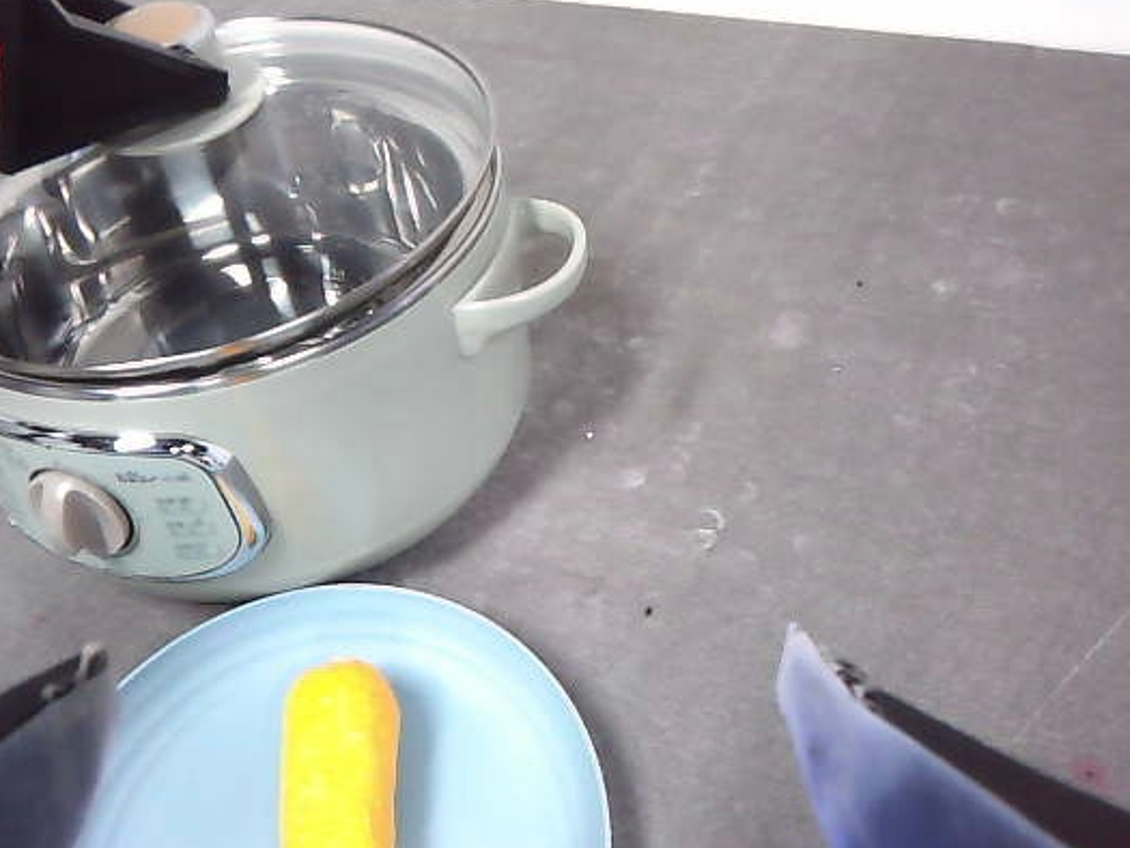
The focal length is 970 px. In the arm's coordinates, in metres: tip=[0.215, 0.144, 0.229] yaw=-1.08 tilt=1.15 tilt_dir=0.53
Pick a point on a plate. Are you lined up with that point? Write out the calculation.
Plate: at (517, 750)
Going straight down, the gripper lands: below the image
Gap right in the image ≈ 0.007 m
Gap up in the image ≈ 0.106 m
Image right, in the arm's axes = (cos(yaw), sin(yaw)) = (cos(-1.08), sin(-1.08)) = (0.471, -0.882)
Image up, in the arm's axes = (-sin(yaw), cos(yaw)) = (0.882, 0.471)
Move = gap right · image right + gap up · image up = 0.007 · (0.471, -0.882) + 0.106 · (0.882, 0.471) = (0.097, 0.044) m
Goal = tip + move = (0.215, 0.144) + (0.097, 0.044) = (0.312, 0.188) m
Length of the move = √(0.097² + 0.044²) = 0.107 m
Lined up (within 0.02 m)? 0.107 ≥ 0.02, so no
